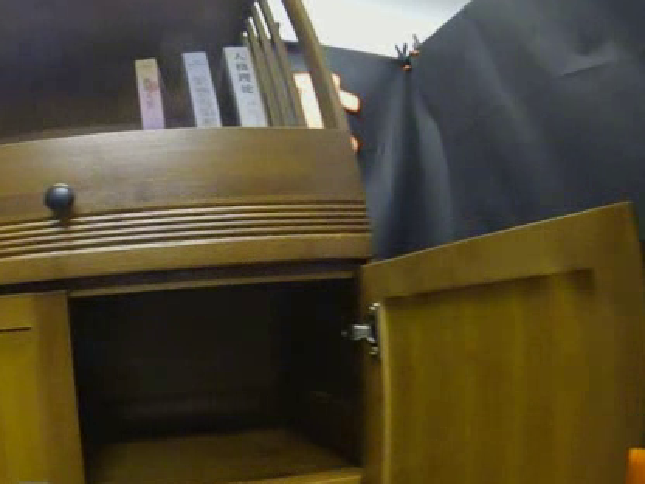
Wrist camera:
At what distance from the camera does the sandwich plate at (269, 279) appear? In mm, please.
No sandwich plate in view, so I can't say.
